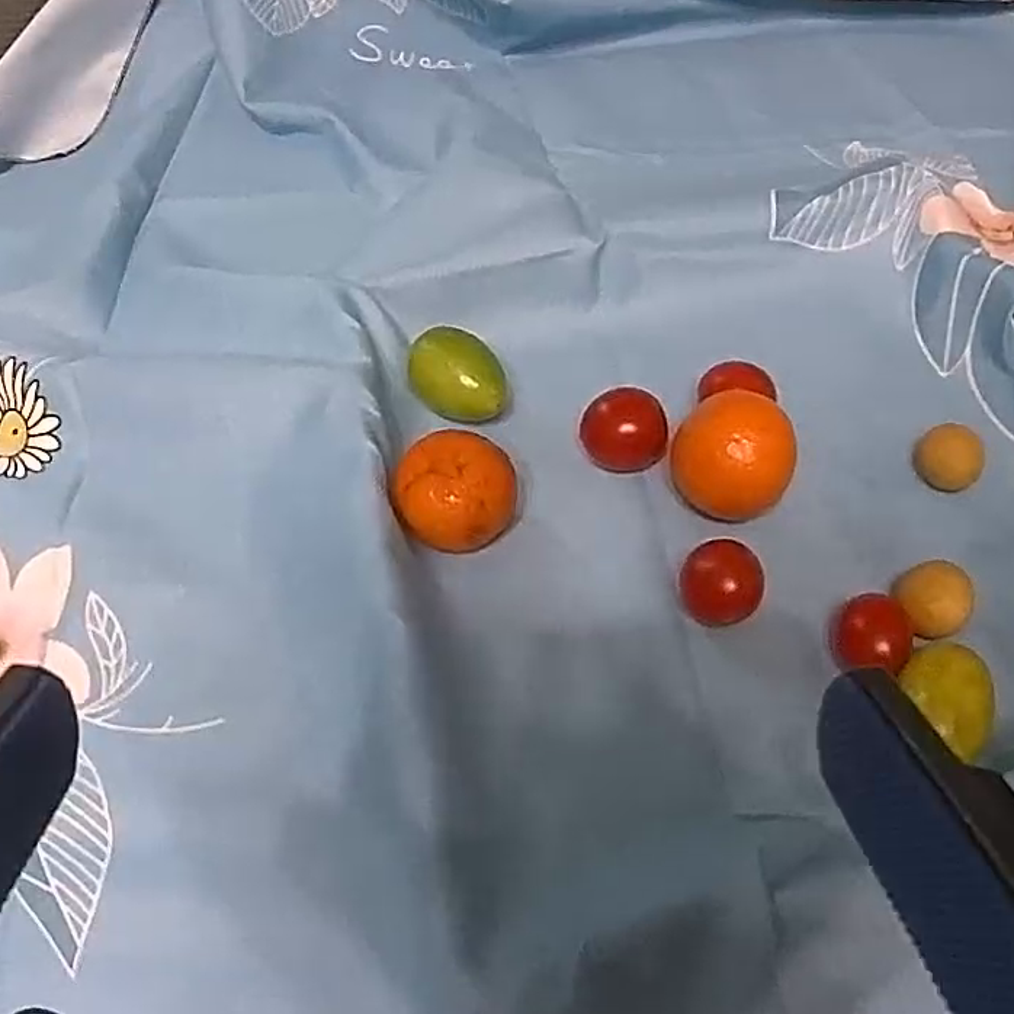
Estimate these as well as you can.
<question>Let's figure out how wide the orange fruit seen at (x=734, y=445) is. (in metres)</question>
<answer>The orange fruit seen at (x=734, y=445) has a width of 0.043 metres.</answer>
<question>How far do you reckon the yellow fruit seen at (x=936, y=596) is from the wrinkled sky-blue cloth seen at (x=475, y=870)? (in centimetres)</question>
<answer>The actual distance between the yellow fruit seen at (x=936, y=596) and the wrinkled sky-blue cloth seen at (x=475, y=870) is close to 16.7 centimetres.</answer>
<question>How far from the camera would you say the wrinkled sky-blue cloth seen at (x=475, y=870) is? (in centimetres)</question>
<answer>The depth of the wrinkled sky-blue cloth seen at (x=475, y=870) is 21.3 centimetres.</answer>
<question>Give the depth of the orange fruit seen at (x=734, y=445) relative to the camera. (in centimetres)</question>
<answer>In camera coordinates, the orange fruit seen at (x=734, y=445) has a depth of 28.9 centimetres.</answer>
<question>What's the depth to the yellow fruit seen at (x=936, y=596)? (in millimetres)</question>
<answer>Looking through the camera, the yellow fruit seen at (x=936, y=596) is about 255 millimetres away.</answer>
